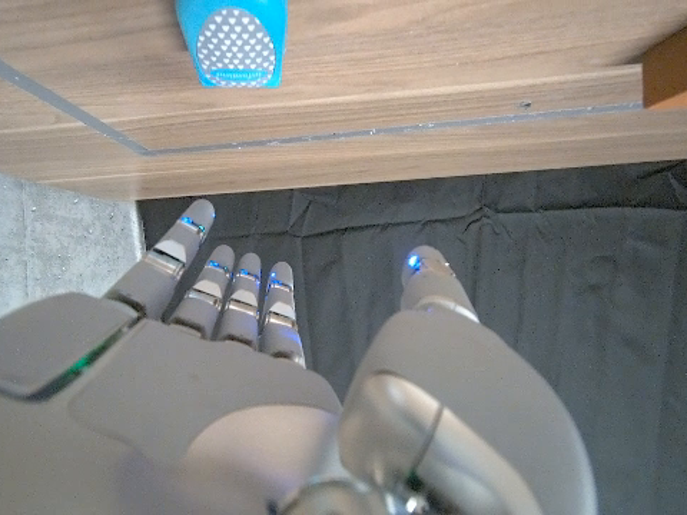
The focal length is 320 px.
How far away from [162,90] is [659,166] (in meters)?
0.931

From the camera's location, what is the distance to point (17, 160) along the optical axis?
13.19 inches

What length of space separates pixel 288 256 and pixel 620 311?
0.743 metres

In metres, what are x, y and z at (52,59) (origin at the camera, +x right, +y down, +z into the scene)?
(-0.190, -0.120, 0.183)

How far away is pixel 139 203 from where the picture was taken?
0.694 metres

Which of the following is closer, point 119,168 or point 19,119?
point 19,119

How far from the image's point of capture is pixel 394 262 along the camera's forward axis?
74.1 centimetres

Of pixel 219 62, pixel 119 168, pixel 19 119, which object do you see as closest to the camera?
pixel 219 62

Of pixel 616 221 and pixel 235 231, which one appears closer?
pixel 235 231

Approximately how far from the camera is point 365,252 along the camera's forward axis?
73.2 centimetres

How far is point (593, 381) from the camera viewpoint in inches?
32.34

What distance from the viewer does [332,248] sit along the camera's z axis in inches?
28.54

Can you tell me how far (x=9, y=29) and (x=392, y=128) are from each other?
1.059ft

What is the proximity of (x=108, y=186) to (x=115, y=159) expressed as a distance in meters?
0.160

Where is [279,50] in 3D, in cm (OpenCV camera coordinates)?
(-3.4, -10.0, 16.5)

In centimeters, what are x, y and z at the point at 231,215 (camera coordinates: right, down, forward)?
(-26.1, -8.9, 69.9)

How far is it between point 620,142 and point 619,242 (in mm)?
345

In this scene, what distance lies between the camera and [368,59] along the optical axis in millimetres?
235

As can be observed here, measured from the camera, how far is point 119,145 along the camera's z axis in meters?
0.325

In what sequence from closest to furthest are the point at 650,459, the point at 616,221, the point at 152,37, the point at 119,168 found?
the point at 152,37 → the point at 119,168 → the point at 616,221 → the point at 650,459

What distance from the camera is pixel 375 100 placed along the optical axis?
0.299 m

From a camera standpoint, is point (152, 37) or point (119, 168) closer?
point (152, 37)

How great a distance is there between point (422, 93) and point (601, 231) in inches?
26.37
